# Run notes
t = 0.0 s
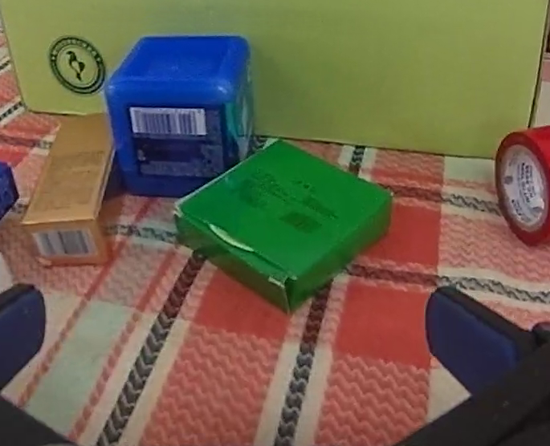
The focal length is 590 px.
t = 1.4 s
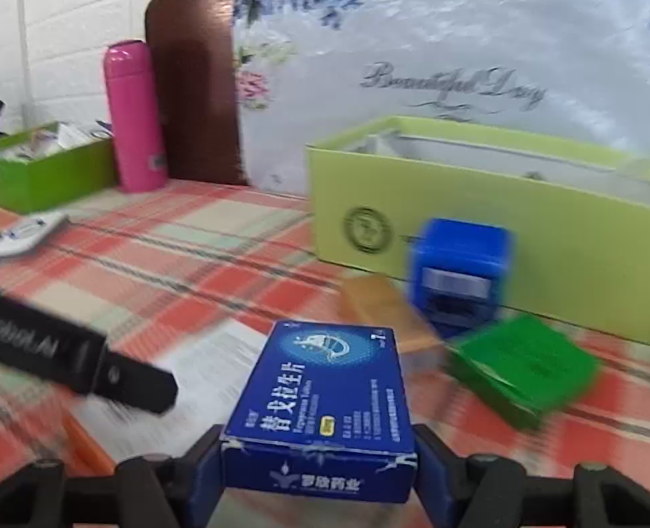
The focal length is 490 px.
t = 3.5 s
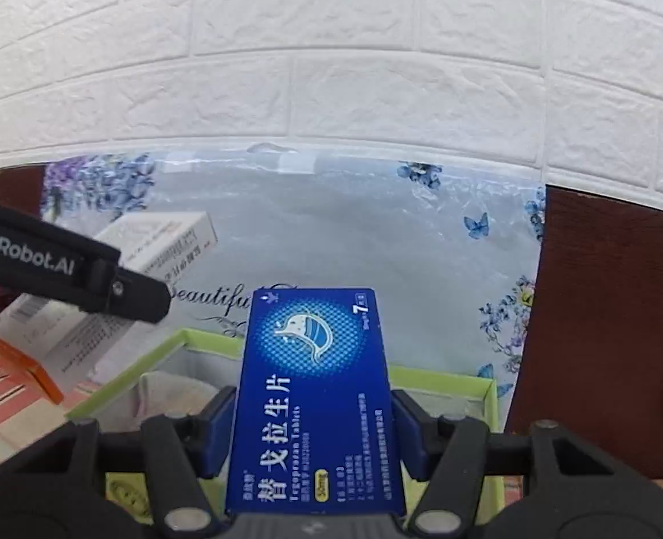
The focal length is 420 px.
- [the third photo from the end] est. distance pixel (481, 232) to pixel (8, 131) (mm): 252
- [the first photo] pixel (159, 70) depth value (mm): 238
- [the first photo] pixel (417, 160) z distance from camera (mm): 282
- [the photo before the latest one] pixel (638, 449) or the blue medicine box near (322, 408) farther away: pixel (638, 449)
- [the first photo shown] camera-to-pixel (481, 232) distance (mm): 243
